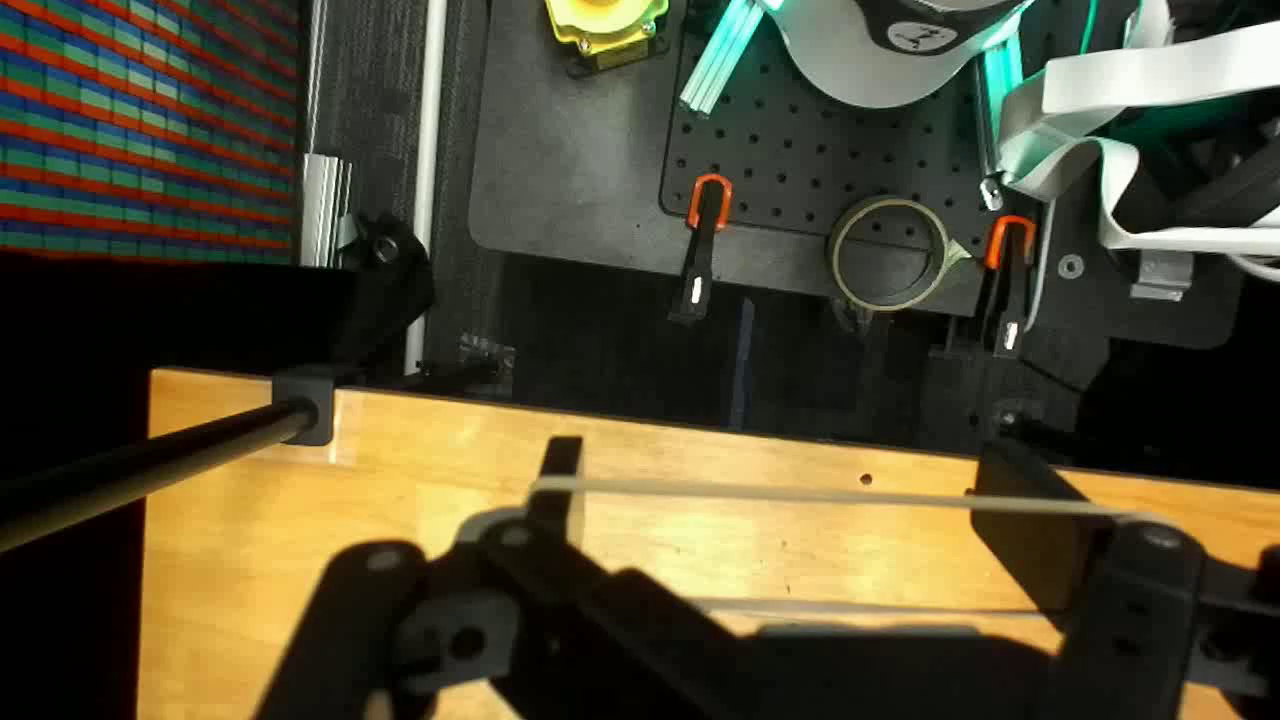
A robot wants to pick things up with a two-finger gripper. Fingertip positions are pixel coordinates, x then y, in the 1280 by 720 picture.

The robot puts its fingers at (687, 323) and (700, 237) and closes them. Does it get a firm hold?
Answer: No

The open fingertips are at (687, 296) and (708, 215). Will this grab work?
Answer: No

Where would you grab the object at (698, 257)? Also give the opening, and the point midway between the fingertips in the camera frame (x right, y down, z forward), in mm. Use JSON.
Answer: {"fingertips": [[675, 243], [725, 251]], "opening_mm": 41, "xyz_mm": [45, -95, 597]}

